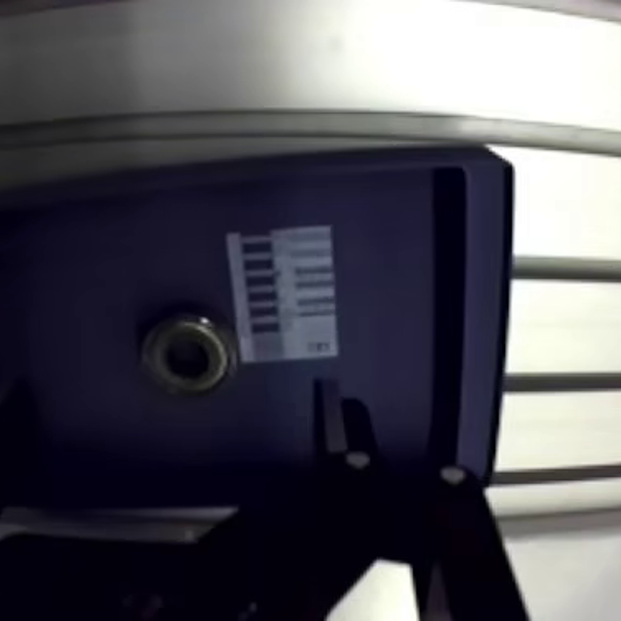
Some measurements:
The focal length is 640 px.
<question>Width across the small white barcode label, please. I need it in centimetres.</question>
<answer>3.6 cm.</answer>
